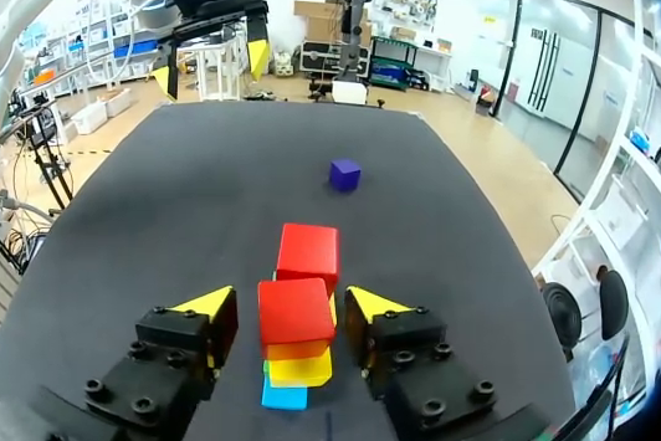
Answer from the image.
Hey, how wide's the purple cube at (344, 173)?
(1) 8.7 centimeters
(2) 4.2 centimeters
2
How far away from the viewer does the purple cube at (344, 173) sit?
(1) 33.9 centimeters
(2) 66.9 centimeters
1
